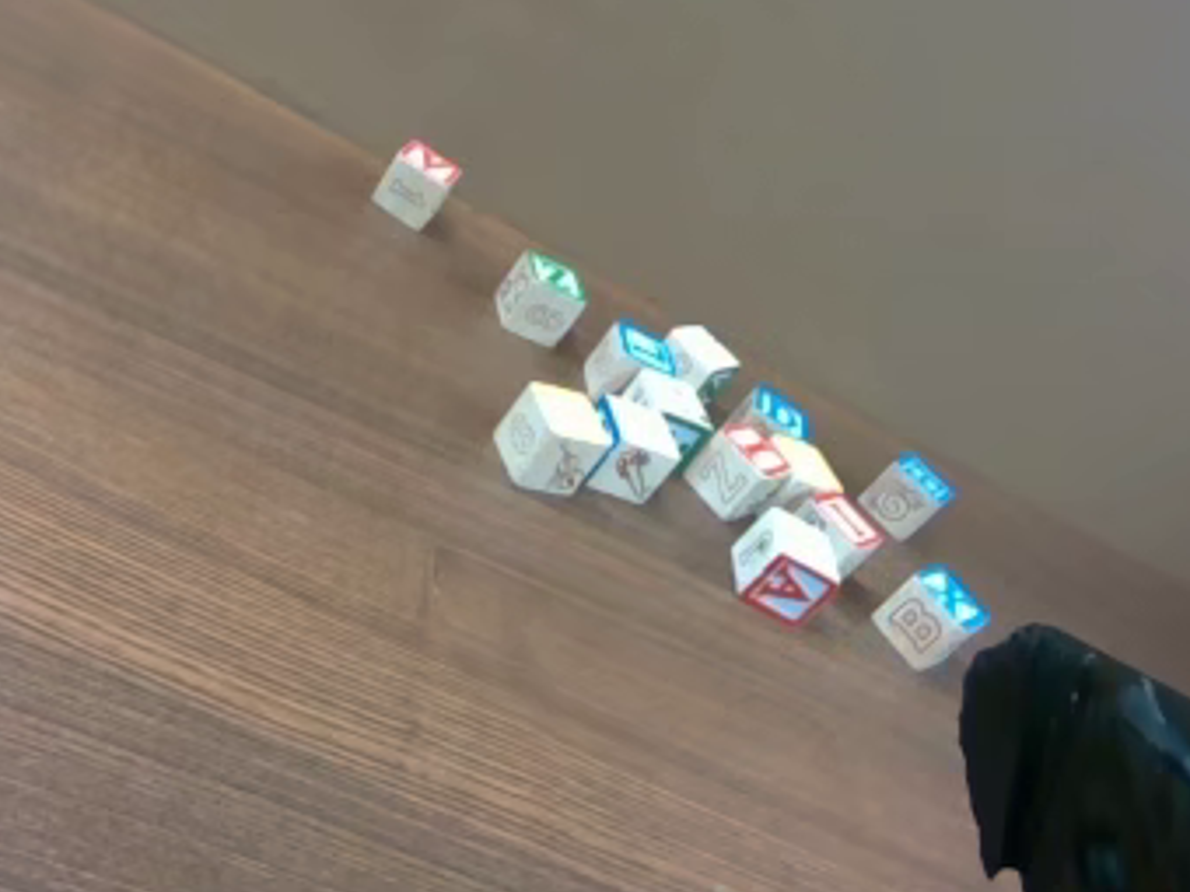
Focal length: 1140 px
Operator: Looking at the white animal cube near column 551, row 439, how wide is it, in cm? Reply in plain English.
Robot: The white animal cube near column 551, row 439 has a width of 4.0 cm.
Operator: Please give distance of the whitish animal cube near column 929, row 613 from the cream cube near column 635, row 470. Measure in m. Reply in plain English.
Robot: A straight line from the whitish animal cube near column 929, row 613 to the cream cube near column 635, row 470 would be 0.147 m long.
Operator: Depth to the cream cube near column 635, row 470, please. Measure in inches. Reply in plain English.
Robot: The distance from the camera to the cream cube near column 635, row 470 is 18.3 in.
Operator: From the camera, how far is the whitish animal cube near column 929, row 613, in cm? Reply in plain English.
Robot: Seen from the camera, the whitish animal cube near column 929, row 613 lies at a depth of 48.4 cm.
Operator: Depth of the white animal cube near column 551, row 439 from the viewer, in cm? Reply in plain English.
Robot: The white animal cube near column 551, row 439 lies at roughly 43.7 cm from the camera.
